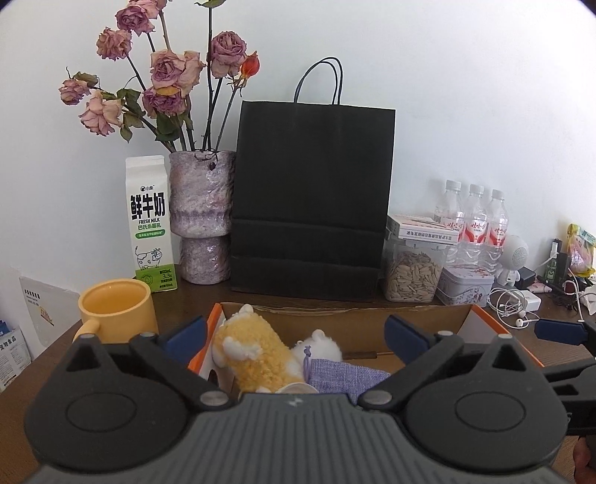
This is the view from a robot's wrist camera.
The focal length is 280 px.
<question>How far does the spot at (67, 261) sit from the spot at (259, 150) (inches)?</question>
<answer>27.7 in</answer>
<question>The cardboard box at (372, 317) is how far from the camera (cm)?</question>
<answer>30.9 cm</answer>
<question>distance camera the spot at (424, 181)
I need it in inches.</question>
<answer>20.5 in</answer>
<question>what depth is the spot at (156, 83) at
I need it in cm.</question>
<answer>30.0 cm</answer>
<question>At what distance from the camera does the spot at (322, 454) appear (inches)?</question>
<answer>1.6 in</answer>
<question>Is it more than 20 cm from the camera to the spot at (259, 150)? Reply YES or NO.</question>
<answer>YES</answer>
